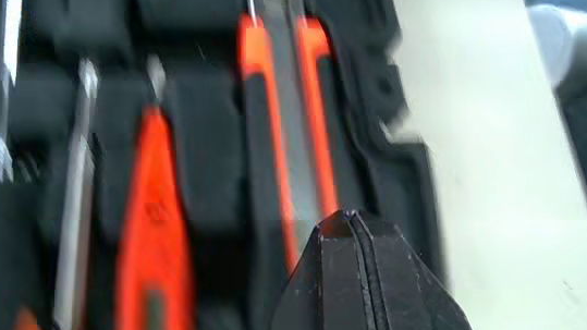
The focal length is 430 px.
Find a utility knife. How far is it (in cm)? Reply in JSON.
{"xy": [284, 149], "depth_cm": 12.4}
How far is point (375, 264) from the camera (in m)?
0.07
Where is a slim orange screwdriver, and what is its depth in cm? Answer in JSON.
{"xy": [147, 269], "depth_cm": 10.9}
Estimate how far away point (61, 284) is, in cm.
10.8
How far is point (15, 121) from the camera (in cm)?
11.6
